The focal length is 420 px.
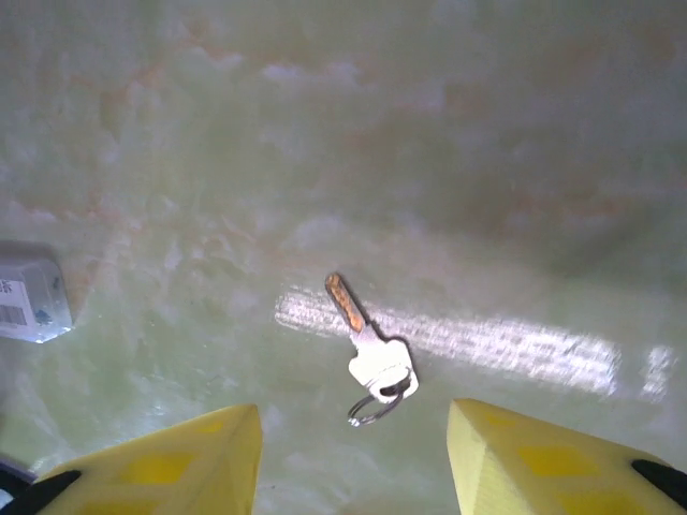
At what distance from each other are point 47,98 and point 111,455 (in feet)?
0.603

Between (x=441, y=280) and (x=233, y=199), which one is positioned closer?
(x=441, y=280)

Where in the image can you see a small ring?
[370, 409]

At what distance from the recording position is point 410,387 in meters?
0.156

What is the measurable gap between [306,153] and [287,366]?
0.289ft

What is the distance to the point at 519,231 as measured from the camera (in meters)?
0.128

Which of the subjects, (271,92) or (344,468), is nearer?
(271,92)

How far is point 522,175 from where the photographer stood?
0.405 feet

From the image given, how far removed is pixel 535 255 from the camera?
0.421ft

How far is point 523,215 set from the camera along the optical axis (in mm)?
126

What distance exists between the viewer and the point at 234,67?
148 mm

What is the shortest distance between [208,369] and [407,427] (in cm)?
9.5

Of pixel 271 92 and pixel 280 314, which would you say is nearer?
pixel 271 92

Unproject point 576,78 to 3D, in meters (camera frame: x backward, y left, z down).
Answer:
(-0.112, -0.062, -0.049)

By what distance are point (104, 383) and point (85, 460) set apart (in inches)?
7.38

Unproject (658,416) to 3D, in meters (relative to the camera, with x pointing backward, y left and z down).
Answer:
(-0.128, -0.096, 0.049)

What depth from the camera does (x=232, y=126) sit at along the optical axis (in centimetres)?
15.5

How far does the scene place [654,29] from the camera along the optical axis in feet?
0.339
